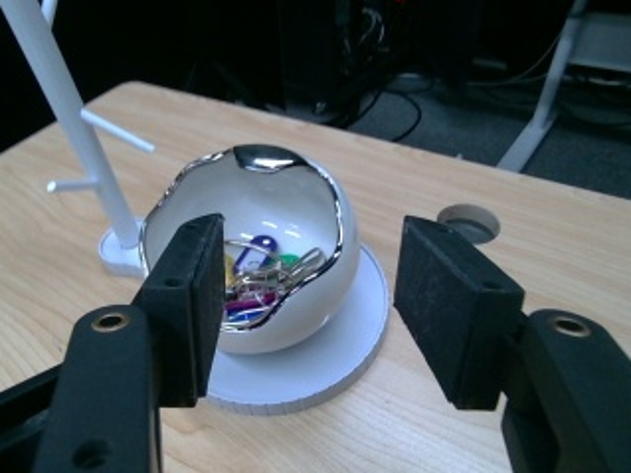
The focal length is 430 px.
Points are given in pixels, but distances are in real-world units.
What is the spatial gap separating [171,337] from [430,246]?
0.055m

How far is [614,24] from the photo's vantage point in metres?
1.313

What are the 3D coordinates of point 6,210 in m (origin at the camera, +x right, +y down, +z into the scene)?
(-0.334, -0.028, 0.434)

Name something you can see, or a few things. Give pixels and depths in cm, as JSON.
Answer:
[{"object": "bowl", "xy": [270, 244], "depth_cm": 32.5}]

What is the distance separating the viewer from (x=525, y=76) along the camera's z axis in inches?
71.06

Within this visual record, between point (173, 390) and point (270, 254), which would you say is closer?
point (173, 390)

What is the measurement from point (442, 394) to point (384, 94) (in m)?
1.789

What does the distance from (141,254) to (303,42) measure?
1.510 metres

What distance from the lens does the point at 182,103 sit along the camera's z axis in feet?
1.876

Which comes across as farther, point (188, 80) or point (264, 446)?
point (188, 80)

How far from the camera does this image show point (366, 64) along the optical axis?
183.4 centimetres

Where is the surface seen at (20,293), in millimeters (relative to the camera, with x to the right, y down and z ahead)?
(-255, 50, 349)

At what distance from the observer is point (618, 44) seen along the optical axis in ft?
4.403

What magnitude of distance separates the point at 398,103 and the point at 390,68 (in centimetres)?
21.0

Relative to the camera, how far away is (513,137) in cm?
159.9

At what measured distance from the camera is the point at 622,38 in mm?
1326

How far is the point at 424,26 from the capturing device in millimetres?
1785

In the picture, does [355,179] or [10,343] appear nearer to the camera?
[10,343]
